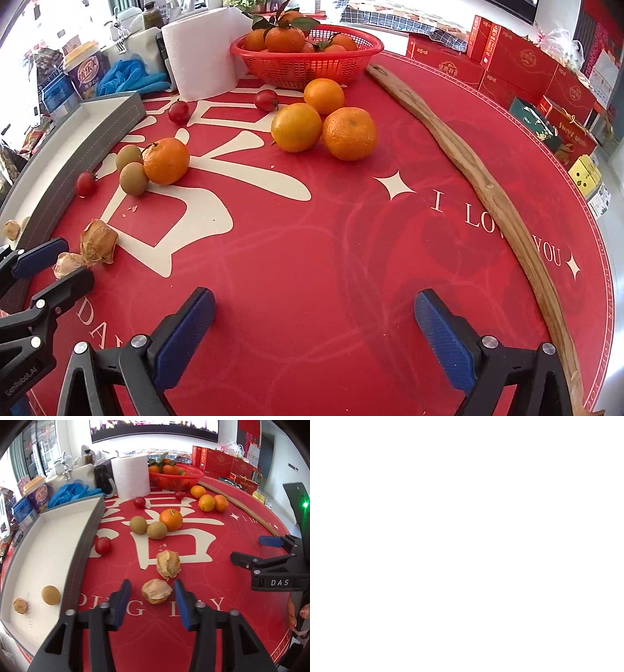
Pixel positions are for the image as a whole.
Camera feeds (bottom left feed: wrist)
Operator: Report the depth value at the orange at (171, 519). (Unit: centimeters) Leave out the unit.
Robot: 16
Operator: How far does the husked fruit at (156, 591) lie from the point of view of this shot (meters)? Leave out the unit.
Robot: 0.10
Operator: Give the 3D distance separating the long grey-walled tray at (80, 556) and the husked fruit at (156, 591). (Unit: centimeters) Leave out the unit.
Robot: 10
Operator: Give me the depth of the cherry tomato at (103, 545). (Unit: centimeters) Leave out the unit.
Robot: 15
